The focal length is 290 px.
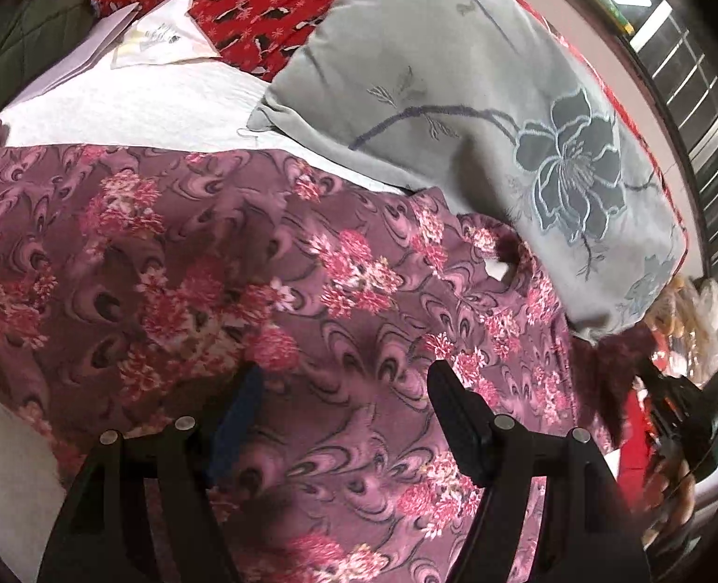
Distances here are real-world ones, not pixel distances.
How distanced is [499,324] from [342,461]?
16.5 cm

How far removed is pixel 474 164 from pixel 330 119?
0.421 feet

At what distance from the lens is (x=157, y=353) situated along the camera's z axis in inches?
3.74

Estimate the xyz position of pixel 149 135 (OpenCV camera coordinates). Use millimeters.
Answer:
(-163, -123, 155)

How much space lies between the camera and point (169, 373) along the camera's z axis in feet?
0.310

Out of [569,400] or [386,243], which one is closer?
[386,243]

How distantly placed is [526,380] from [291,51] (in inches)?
18.10

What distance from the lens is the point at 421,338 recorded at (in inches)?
6.62

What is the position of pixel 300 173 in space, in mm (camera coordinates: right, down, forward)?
(-36, -74, 167)

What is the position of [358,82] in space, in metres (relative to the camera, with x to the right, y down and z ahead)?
(0.002, -0.168, 0.186)

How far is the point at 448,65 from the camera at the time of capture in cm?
16.6

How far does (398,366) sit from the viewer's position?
0.153m

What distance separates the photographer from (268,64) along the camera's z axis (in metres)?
0.289

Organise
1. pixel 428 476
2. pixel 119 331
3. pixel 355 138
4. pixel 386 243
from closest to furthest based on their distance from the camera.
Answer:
pixel 119 331 → pixel 428 476 → pixel 386 243 → pixel 355 138

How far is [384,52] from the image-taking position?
0.167 meters

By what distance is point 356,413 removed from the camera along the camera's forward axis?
0.128 meters

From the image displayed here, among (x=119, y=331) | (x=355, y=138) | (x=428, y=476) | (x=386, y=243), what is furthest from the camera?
(x=355, y=138)

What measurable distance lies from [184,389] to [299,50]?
0.907ft

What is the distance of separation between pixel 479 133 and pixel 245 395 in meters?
0.242

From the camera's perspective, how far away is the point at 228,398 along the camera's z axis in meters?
0.080

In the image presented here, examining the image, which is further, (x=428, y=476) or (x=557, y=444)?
(x=428, y=476)

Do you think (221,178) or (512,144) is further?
(512,144)

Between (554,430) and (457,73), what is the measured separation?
32.3 centimetres
